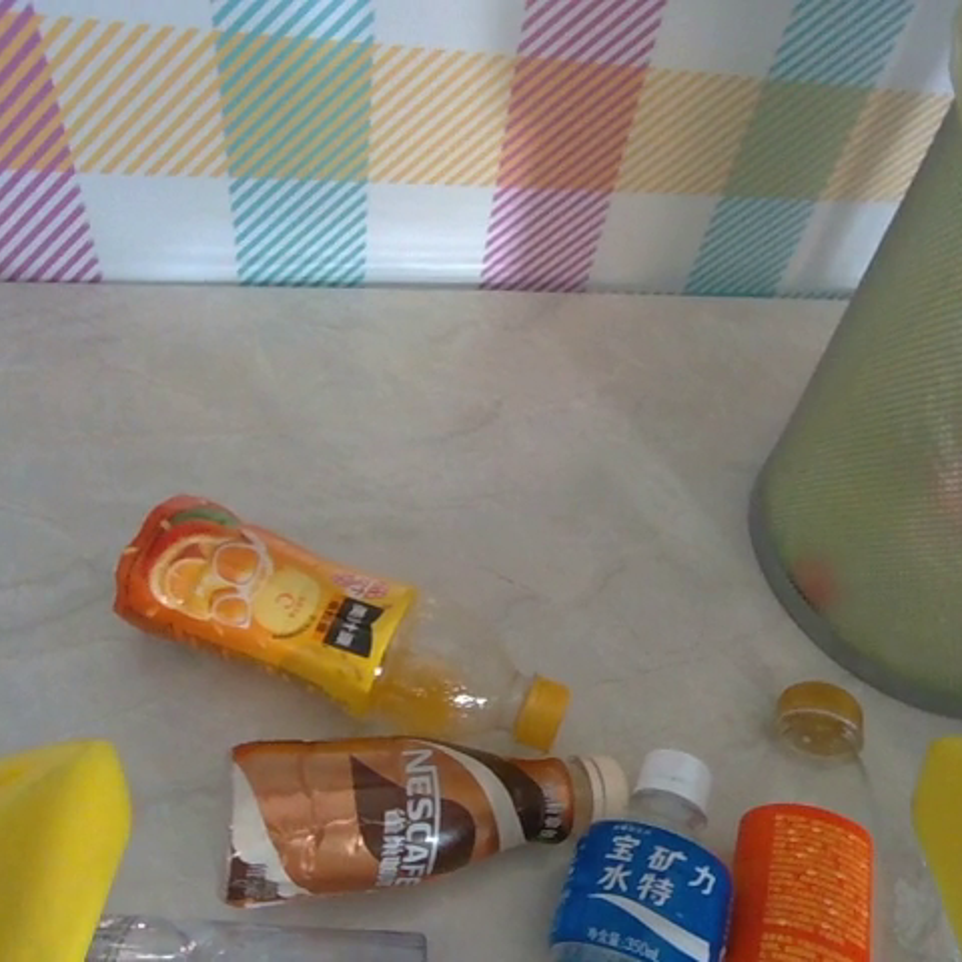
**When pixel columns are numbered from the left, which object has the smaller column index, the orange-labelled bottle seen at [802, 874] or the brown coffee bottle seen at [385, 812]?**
the brown coffee bottle

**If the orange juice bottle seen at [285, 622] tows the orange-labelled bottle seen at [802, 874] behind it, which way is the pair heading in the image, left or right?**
left

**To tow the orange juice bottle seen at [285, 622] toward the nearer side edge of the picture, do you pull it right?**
no

